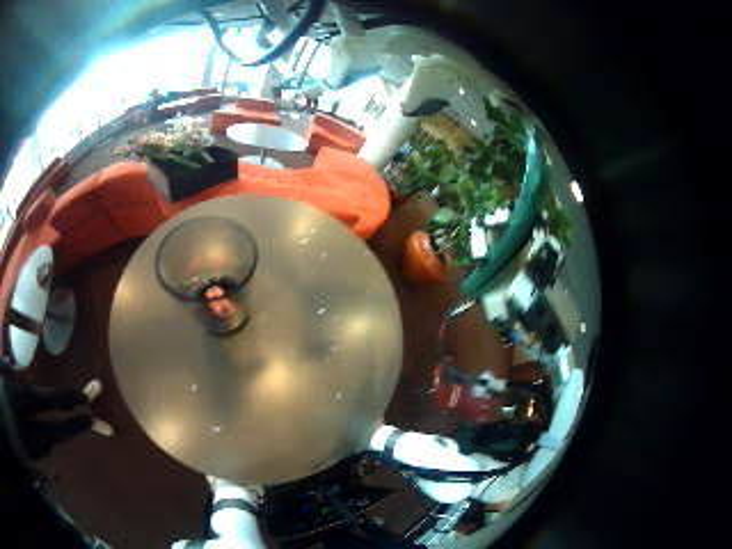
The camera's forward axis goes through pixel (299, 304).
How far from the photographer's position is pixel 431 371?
156.3 cm

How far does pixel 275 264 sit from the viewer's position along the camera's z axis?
1.595 feet

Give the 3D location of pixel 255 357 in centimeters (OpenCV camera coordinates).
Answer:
(-9.9, 12.6, 38.4)

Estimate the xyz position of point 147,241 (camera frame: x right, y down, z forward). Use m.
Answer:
(-0.435, -0.184, 0.377)

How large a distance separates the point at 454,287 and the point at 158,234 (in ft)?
12.64

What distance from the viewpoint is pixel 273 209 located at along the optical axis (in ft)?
1.84

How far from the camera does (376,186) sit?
1.73 meters

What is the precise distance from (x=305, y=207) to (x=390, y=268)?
159.6cm

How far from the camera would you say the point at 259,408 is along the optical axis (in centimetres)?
34.8

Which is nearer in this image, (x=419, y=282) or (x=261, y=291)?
(x=261, y=291)

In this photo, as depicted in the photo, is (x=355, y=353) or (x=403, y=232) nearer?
(x=355, y=353)

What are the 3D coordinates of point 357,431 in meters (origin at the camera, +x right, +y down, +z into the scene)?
(0.170, 0.357, 0.395)

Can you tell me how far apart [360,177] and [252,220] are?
1929 mm

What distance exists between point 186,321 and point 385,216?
1.91 m

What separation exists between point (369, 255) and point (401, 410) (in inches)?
59.62

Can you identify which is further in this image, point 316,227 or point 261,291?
point 316,227

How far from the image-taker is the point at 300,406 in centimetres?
37.8

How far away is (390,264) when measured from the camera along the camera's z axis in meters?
1.85

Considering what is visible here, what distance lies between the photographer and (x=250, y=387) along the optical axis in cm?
35.8

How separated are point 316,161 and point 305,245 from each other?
2.07 meters

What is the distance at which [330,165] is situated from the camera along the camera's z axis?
1566mm

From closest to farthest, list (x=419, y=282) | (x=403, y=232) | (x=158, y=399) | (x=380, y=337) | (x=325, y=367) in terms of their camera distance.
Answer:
(x=158, y=399) < (x=325, y=367) < (x=380, y=337) < (x=419, y=282) < (x=403, y=232)

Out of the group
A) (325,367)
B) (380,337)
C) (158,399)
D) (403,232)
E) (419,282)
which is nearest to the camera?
(158,399)
